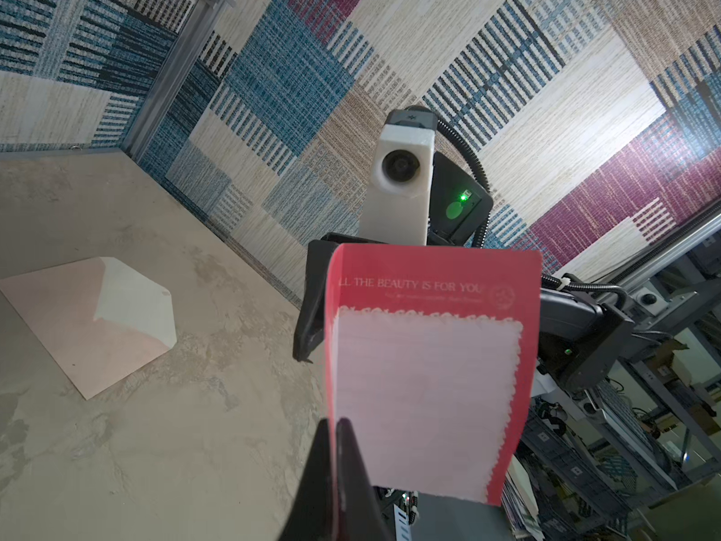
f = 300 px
Can you tell me which is farther away, the spot at (58, 458) or the spot at (29, 82)?
Answer: the spot at (29, 82)
camera to the spot at (528, 105) distance pls
A rough figure will do.
Answer: 623 mm
Give the 3D distance separating the spot at (29, 82) and the spot at (250, 208). A rough figure will do.
Answer: 403 mm
Can you tell how far the spot at (184, 473) is from the camera? A rough figure will do.
Answer: 330 mm
The spot at (250, 208) is how far from the camera? A rough figure will do.
Answer: 715 mm
Not the pixel distance, the real one: how far is the spot at (528, 105) from the spot at (555, 266)? A rough figure will do.
Answer: 345 mm
What's the distance between the spot at (582, 69) and the spot at (58, 458)? A rough figure will do.
Answer: 927 mm
